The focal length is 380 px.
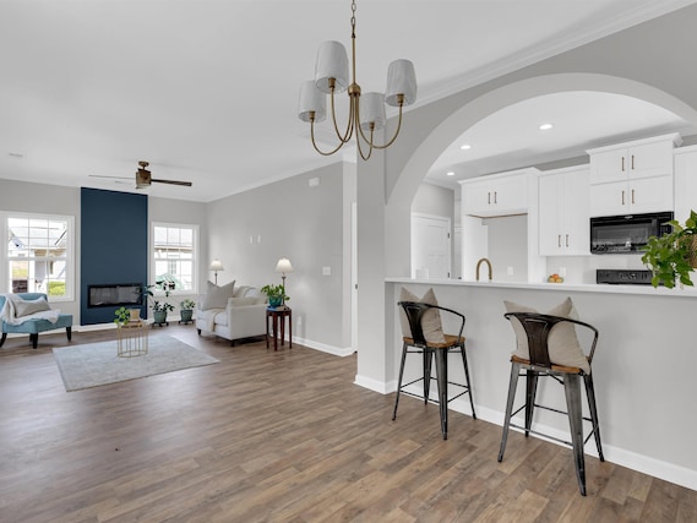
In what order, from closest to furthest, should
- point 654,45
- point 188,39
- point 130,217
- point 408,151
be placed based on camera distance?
point 654,45 < point 188,39 < point 408,151 < point 130,217

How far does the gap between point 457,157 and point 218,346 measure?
14.6 ft

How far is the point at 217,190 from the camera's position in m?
7.71

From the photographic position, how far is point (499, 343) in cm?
293

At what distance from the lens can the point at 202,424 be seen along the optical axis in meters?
2.99

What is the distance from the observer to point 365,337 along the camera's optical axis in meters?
3.86

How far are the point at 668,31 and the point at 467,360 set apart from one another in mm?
2490

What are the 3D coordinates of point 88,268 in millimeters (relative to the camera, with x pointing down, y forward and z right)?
(139, 7294, -4868)

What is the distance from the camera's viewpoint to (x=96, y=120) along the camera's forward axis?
4038mm

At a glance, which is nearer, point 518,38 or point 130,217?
point 518,38

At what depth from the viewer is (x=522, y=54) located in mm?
2615

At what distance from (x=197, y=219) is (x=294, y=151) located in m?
4.60

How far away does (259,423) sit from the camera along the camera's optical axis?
118 inches

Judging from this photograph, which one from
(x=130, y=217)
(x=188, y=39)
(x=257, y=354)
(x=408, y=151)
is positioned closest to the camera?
(x=188, y=39)

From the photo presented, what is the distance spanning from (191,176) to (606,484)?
6687 millimetres

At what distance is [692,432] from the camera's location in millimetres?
2067

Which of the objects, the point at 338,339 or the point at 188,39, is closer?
the point at 188,39

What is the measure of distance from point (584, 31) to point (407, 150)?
1.53m

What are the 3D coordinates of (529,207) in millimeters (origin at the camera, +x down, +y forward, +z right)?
(-712, 4950, 2401)

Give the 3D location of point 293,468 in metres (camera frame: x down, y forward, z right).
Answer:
(1.26, 2.33, -0.33)

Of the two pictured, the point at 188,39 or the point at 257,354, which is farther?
the point at 257,354

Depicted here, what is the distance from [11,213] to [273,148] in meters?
5.12

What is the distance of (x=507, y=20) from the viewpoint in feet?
7.50
